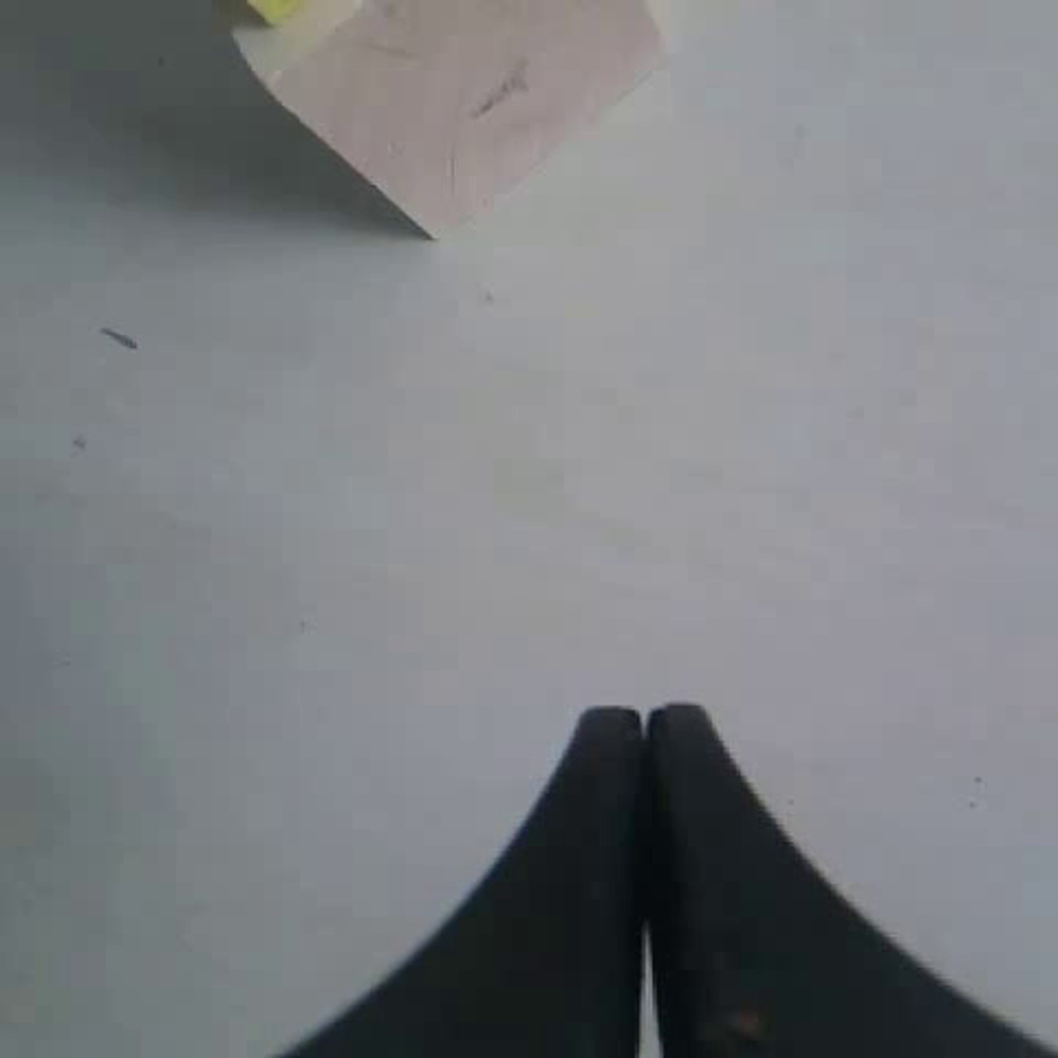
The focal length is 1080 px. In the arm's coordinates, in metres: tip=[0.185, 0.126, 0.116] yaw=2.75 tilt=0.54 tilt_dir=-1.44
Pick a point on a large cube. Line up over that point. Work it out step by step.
Large cube: pixel (461, 91)
Where the gripper would land: (795, 697)
Error right in the image ≈ -0.073 m
Error up in the image ≈ 0.137 m
Image right, in the arm's axes = (cos(yaw), sin(yaw)) = (cos(2.75), sin(2.75)) = (-0.924, 0.382)
Image up, in the arm's axes = (-sin(yaw), cos(yaw)) = (-0.382, -0.924)
Move = error right · image right + error up · image up = -0.073 · (-0.924, 0.382) + 0.137 · (-0.382, -0.924) = (0.015, -0.154) m
Target = tip + move = (0.185, 0.126) + (0.015, -0.154) = (0.200, -0.028) m
Distance to move = √(0.015² + (-0.154)²) = 0.155 m
Lined up already (within 0.02 m)? 0.155 ≥ 0.02, so no
